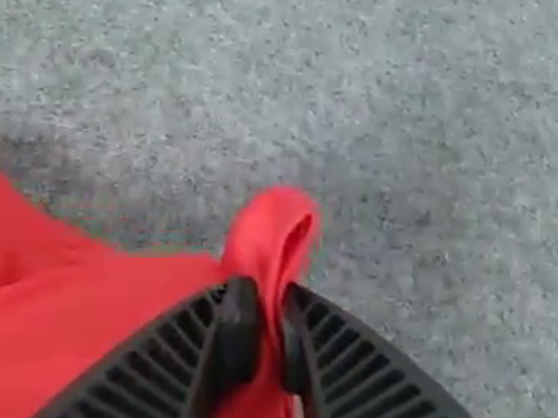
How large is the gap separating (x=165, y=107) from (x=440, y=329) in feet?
0.535

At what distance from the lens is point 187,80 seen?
1.091 feet

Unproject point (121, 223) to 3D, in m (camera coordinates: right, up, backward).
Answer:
(-0.067, -0.006, -0.308)

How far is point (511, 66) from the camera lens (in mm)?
377

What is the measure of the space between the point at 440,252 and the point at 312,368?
0.785 ft

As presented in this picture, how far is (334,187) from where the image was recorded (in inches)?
13.17

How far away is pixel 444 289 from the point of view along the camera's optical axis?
33.3cm

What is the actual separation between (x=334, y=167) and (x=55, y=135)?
4.95 inches

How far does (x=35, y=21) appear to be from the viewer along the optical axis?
1.063 feet

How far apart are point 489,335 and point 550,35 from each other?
0.176 metres

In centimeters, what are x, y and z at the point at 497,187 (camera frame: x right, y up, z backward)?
(11.1, 1.1, -35.4)

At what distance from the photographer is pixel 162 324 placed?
118 millimetres

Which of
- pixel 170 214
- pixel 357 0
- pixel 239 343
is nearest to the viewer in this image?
pixel 239 343

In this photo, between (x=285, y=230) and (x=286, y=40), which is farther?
(x=286, y=40)

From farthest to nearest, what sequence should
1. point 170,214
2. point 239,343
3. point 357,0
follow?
point 357,0
point 170,214
point 239,343

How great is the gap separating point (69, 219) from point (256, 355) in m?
0.196

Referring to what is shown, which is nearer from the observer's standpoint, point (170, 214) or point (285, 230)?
point (285, 230)

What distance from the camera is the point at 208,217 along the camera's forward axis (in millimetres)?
317

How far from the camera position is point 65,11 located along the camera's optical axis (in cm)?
32.9

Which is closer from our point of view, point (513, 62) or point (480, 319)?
point (480, 319)

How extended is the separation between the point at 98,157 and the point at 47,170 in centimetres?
2.1

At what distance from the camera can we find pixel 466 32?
1.234 feet

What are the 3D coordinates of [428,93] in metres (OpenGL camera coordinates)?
(0.077, 0.060, -0.360)
